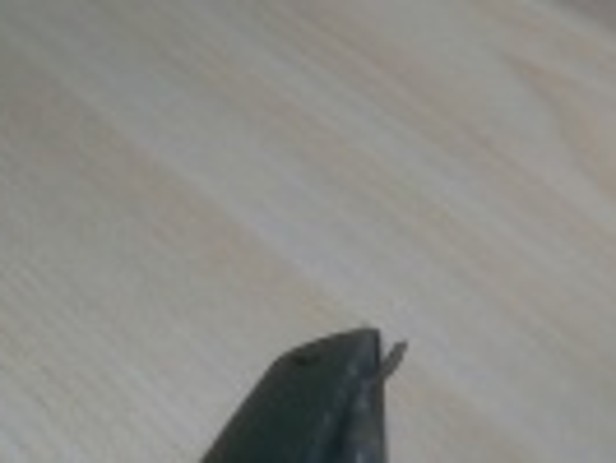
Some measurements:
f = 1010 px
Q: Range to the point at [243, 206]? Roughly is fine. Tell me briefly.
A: The camera sees the point at [243, 206] at a depth of 18 cm.
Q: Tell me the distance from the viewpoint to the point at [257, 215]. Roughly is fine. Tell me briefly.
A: The z-distance from the camera to the point at [257, 215] is 18 cm.
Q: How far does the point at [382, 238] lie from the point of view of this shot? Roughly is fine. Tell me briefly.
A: The depth of the point at [382, 238] is 17 cm.
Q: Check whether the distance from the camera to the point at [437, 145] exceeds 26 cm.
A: No
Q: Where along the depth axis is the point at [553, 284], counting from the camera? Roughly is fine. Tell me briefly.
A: In this image, the depth of the point at [553, 284] is roughly 16 cm.
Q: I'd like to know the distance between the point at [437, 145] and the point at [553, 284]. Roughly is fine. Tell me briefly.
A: Going straight from the point at [437, 145] to the point at [553, 284] covers 4 cm.
